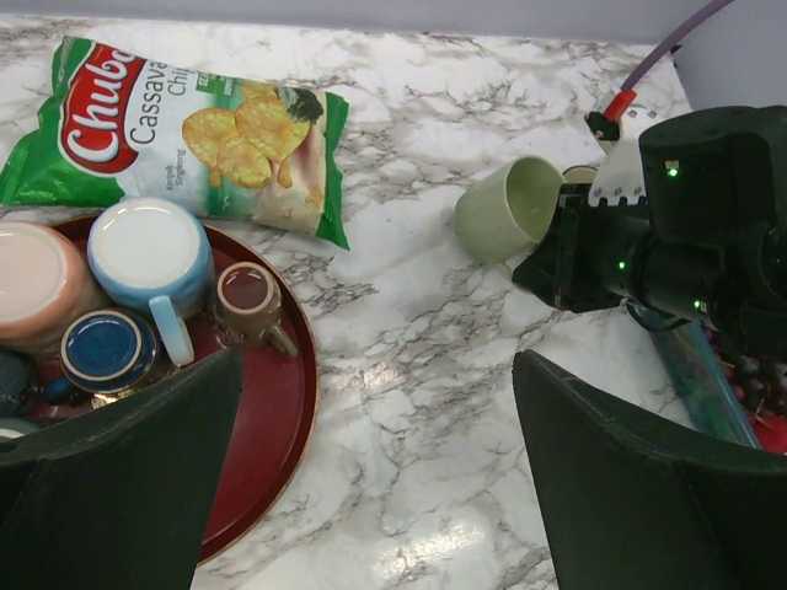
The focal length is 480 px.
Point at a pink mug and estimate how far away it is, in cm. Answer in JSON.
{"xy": [47, 285], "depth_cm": 32.6}
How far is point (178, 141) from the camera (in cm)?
38.6
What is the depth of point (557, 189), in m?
0.47
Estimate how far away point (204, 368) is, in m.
0.12
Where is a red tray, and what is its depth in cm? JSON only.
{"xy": [279, 393], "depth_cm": 43.6}
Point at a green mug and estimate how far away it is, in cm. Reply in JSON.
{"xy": [504, 215], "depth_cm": 42.3}
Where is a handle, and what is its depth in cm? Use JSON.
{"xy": [277, 337], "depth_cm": 40.8}
